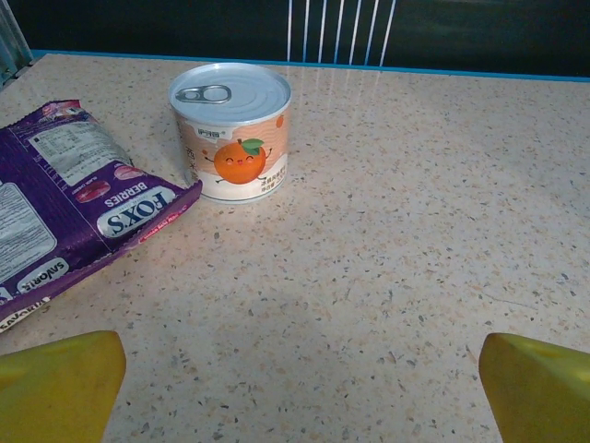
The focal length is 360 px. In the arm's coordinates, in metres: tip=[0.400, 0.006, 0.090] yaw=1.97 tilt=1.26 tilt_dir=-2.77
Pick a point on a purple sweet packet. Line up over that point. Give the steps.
Purple sweet packet: pixel (64, 197)
Where the gripper would land: (286, 436)
Gap right in the image ≈ -0.126 m
Gap up in the image ≈ 0.102 m
Image right, in the arm's axes = (cos(yaw), sin(yaw)) = (cos(1.97), sin(1.97)) = (-0.389, 0.921)
Image up, in the arm's axes = (-sin(yaw), cos(yaw)) = (-0.921, -0.389)
Move = gap right · image right + gap up · image up = -0.126 · (-0.389, 0.921) + 0.102 · (-0.921, -0.389) = (-0.045, -0.156) m
New position = tip + move = (0.400, 0.006) + (-0.045, -0.156) = (0.355, -0.150) m
Length of the move = √((-0.045)² + (-0.156)²) = 0.162 m
Lined up already (within 0.02 m)? 0.162 ≥ 0.02, so no
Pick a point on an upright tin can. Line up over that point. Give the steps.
Upright tin can: pixel (232, 129)
Where the gripper would land: (286, 436)
Gap right in the image ≈ -0.037 m
Gap up in the image ≈ 0.135 m
Image right, in the arm's axes = (cos(yaw), sin(yaw)) = (cos(1.97), sin(1.97)) = (-0.389, 0.921)
Image up, in the arm's axes = (-sin(yaw), cos(yaw)) = (-0.921, -0.389)
Move = gap right · image right + gap up · image up = -0.037 · (-0.389, 0.921) + 0.135 · (-0.921, -0.389) = (-0.110, -0.087) m
New position = tip + move = (0.400, 0.006) + (-0.110, -0.087) = (0.290, -0.081) m
Length of the move = √((-0.110)² + (-0.087)²) = 0.140 m
Lined up already (within 0.02 m)? 0.140 ≥ 0.02, so no
